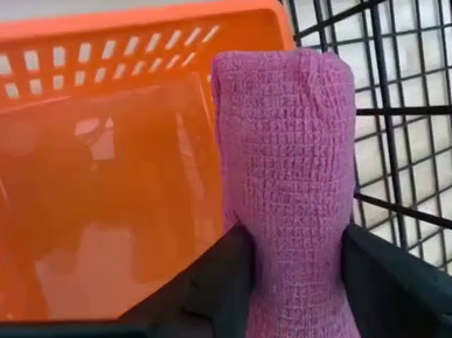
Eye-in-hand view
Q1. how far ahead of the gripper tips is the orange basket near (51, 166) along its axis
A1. 42 mm.

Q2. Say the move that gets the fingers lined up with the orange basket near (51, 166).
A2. Left 92 mm, up 7 mm.

